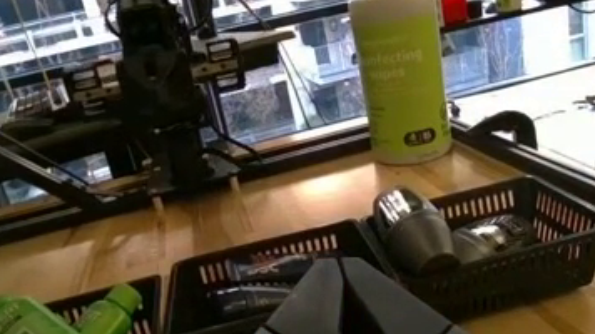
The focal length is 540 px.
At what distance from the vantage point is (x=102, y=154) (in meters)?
1.083

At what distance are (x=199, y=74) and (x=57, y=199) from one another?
0.341m

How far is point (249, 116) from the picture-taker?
3.599m

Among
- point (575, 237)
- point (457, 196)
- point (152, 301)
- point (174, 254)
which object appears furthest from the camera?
point (174, 254)

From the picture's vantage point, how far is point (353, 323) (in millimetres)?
86

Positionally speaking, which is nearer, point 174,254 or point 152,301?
point 152,301

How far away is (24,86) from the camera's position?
340.4 cm

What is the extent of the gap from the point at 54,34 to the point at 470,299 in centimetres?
353.2

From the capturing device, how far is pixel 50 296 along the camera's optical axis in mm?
538

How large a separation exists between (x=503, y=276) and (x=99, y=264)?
42.5cm

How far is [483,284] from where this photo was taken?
14.07 inches

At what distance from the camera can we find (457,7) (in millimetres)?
2350

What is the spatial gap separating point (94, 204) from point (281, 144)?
27.9cm

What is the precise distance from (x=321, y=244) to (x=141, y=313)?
0.498ft

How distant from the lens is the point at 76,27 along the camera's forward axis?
11.072ft

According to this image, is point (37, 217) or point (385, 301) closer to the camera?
point (385, 301)

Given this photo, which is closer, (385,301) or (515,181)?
(385,301)

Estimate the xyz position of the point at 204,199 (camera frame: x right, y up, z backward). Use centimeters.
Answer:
(-12.2, -4.3, -71.3)

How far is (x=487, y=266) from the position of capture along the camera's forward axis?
1.147ft

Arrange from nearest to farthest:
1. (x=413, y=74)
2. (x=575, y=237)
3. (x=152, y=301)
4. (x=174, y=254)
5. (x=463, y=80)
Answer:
(x=575, y=237), (x=152, y=301), (x=174, y=254), (x=413, y=74), (x=463, y=80)

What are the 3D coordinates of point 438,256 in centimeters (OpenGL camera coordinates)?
(8.9, -5.7, -34.2)

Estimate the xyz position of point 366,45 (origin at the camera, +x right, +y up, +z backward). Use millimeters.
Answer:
(83, 145, -658)

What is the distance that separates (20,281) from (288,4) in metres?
3.253
